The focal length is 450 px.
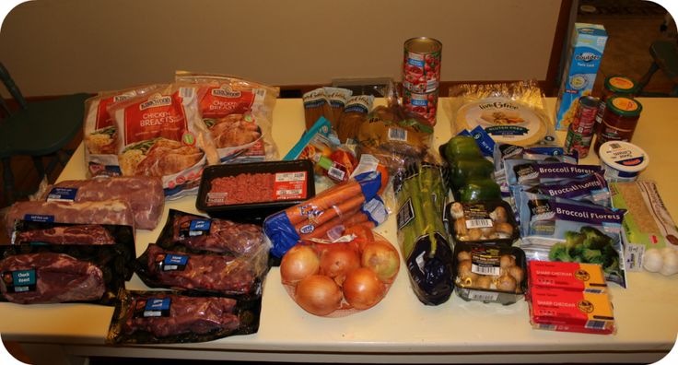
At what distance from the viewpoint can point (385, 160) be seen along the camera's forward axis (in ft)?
3.98

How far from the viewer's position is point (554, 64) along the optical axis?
2.89 metres

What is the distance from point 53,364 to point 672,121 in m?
1.81

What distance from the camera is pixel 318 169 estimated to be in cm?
122

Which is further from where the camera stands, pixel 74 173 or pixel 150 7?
pixel 150 7

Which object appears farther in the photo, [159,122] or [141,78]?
[141,78]

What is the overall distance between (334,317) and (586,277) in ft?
1.67

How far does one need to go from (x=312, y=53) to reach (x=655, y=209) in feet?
7.17

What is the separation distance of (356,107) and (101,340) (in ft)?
2.91

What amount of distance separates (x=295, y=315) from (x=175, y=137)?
0.66 m

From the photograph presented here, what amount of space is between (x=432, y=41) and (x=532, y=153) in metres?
0.42

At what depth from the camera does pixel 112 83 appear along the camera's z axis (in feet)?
9.79

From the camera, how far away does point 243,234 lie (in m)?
1.03

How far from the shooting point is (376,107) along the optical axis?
1.42m

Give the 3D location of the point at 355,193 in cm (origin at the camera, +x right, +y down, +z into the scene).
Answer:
(4, 3, 108)

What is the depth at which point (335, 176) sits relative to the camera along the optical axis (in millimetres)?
1190

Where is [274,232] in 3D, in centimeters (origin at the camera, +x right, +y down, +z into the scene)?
(-15, 11, 102)

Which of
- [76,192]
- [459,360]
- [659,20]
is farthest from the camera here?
[659,20]

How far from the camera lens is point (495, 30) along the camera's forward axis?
276 centimetres

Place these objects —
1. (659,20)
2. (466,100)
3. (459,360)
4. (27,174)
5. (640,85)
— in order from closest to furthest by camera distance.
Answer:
1. (459,360)
2. (466,100)
3. (640,85)
4. (27,174)
5. (659,20)

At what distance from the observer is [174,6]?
2.63 metres

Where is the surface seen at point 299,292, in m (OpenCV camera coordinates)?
(-0.08, 0.22, 0.90)

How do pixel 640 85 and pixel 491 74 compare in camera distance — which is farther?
pixel 491 74
